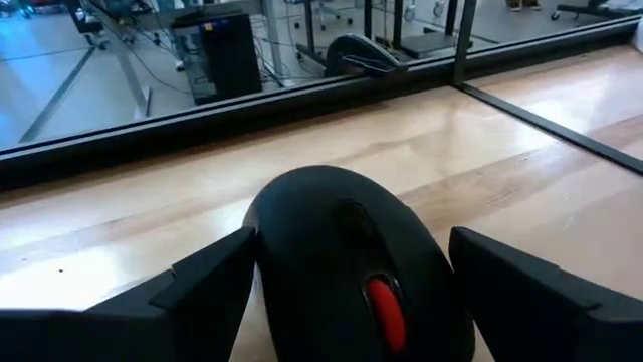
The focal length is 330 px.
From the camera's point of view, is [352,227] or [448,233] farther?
[448,233]

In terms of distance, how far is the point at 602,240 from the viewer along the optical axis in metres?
0.138

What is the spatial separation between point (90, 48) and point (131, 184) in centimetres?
406.4

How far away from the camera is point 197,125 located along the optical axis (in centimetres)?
21.5

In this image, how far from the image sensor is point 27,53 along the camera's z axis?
10.374 feet

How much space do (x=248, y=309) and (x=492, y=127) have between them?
19.4 cm

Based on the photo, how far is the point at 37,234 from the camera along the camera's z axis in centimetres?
15.9

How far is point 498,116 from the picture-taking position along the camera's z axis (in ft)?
0.761

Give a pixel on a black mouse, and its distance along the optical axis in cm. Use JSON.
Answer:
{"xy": [346, 255], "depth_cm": 9.1}

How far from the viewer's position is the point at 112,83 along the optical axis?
8.445 feet

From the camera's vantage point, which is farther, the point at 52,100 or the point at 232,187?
the point at 52,100

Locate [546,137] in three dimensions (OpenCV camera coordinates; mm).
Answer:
(142, -30, 207)

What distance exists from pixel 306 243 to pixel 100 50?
4166 mm

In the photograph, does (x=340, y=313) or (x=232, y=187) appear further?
(x=232, y=187)

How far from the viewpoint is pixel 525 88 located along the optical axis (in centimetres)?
26.6

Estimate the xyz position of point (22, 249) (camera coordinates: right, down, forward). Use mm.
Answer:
(-142, 31, 151)

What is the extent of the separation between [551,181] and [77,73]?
11.984 ft

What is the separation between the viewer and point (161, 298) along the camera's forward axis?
61 millimetres
